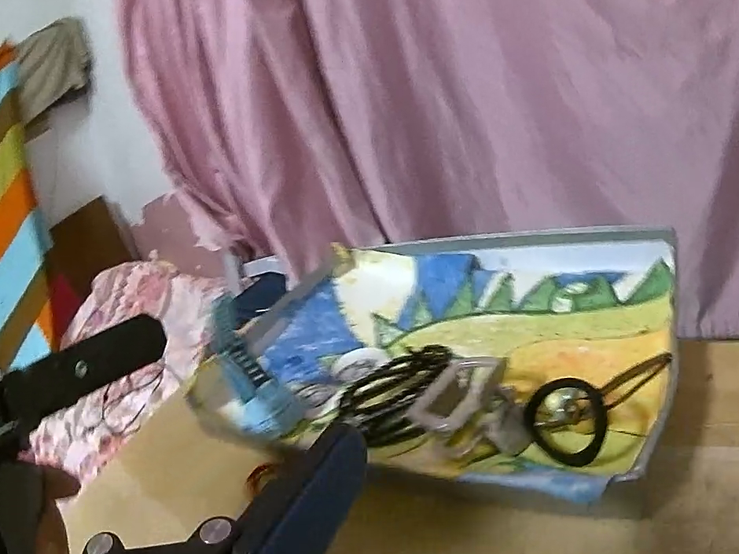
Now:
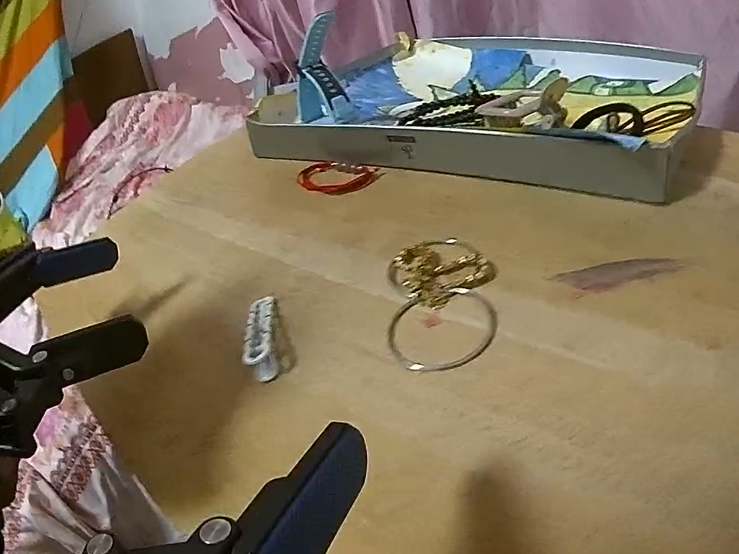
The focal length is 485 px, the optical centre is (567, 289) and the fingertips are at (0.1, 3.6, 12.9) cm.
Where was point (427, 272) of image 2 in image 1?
out of view
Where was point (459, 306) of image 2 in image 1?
out of view
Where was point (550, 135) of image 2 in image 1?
[497, 484]
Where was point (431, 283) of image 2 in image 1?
out of view
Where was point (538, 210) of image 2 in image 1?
[504, 547]
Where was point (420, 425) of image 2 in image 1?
out of view
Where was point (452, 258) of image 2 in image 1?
out of view
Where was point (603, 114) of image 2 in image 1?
[557, 389]
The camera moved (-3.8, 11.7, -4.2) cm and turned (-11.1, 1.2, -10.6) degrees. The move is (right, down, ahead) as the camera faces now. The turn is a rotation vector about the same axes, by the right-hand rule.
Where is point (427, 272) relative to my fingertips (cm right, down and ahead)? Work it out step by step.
Match in image 1: out of view, so can't triangulate
Estimated depth ≈ 22.2 cm
Right of the camera ≈ -6.6 cm
Down from the camera ≈ -0.8 cm
From the fingertips = (right, down, depth) − fingertips = (-6.6, -0.8, 22.2) − (0.1, 3.6, 12.9) = (-6.7, -4.4, 9.3) cm
Between the fingers? no
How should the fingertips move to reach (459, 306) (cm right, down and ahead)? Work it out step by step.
Match in image 1: out of view, so can't triangulate
Estimated depth ≈ 20.5 cm
Right of the camera ≈ -4.7 cm
Down from the camera ≈ 0.8 cm
From the fingertips = (right, down, depth) − fingertips = (-4.7, 0.8, 20.5) − (0.1, 3.6, 12.9) = (-4.8, -2.8, 7.6) cm
Between the fingers? no
